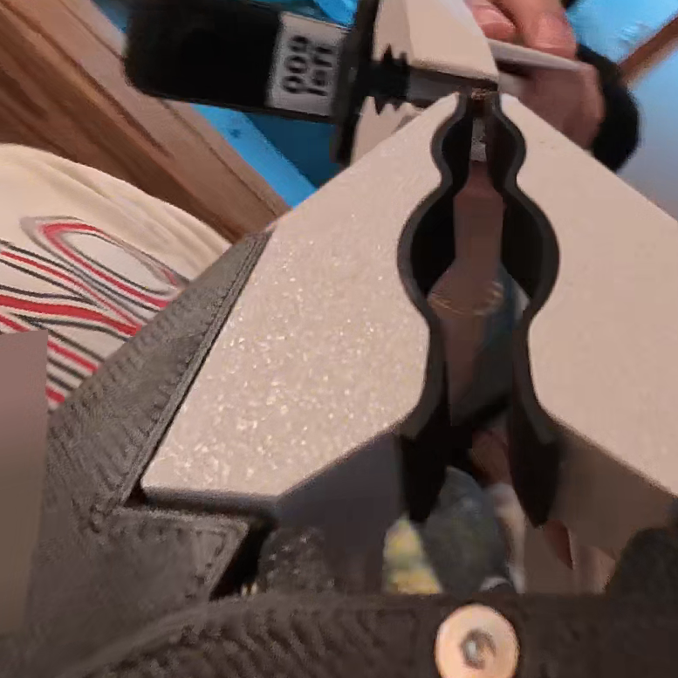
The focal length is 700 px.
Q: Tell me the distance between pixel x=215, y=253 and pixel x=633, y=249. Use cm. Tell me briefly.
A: Straight-line distance, pixel x=215, y=253 to pixel x=633, y=249: 37.1 cm.
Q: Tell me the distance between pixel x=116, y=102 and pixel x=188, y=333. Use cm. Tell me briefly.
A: Straight-line distance, pixel x=116, y=102 to pixel x=188, y=333: 95.4 cm.
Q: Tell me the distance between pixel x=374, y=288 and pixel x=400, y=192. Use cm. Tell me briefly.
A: Straight-line distance, pixel x=374, y=288 to pixel x=400, y=192: 2.0 cm.
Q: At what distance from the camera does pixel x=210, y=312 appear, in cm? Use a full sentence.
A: The range from the camera to pixel x=210, y=312 is 8.8 cm.
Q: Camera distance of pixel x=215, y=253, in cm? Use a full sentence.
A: Pixel x=215, y=253 is at a depth of 43.8 cm.
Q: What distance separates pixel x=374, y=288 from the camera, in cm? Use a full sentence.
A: From the viewpoint of this photo, pixel x=374, y=288 is 8.7 cm away.
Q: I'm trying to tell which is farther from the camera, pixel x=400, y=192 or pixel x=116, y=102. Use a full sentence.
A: As for pixel x=400, y=192 and pixel x=116, y=102, the farther away is pixel x=116, y=102.
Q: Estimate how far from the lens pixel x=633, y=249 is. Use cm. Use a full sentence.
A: Pixel x=633, y=249 lies at roughly 8.6 cm from the camera.
